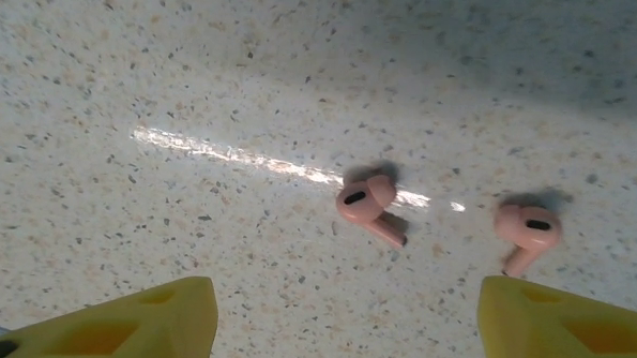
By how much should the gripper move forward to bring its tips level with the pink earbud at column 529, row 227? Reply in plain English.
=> The approach-axis offset between the TCP and the pink earbud at column 529, row 227 is 47 mm.
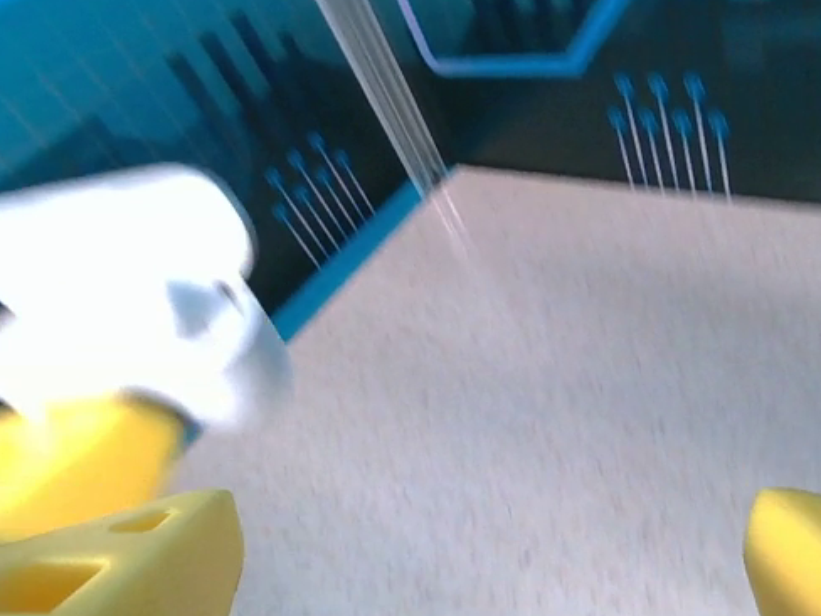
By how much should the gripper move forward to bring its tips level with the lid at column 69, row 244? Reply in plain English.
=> The approach-axis offset between the TCP and the lid at column 69, row 244 is 53 mm.
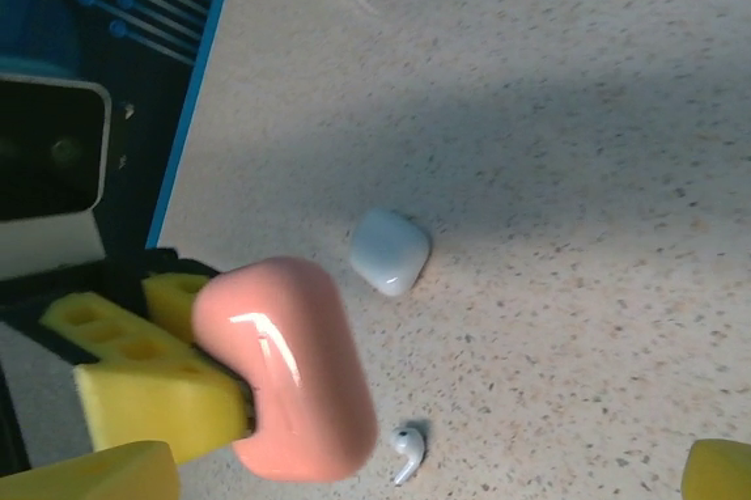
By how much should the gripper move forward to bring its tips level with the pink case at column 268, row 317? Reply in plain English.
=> The approach-axis offset between the TCP and the pink case at column 268, row 317 is 34 mm.
